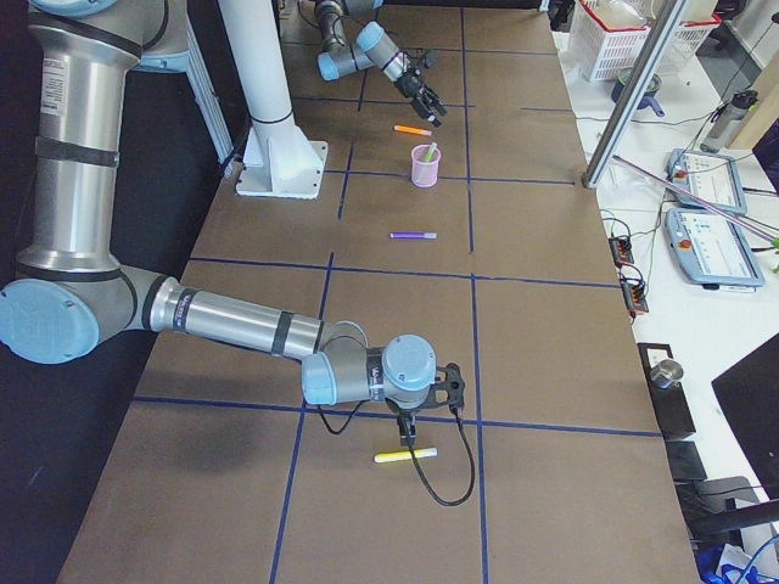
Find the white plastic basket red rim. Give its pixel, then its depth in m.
(607, 38), 1.802 m
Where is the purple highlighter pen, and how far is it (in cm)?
(393, 235), 131.9 cm
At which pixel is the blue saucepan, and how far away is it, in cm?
(648, 102), 176.6 cm
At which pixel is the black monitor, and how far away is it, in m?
(749, 391), 0.905 m
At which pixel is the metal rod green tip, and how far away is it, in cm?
(774, 241), 135.9 cm
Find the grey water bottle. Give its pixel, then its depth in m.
(727, 119), 1.583 m
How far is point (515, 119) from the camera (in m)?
1.64
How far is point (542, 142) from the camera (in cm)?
157.0
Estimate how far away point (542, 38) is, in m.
1.99
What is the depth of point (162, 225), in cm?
128.4
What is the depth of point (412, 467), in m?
0.95
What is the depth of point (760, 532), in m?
0.95
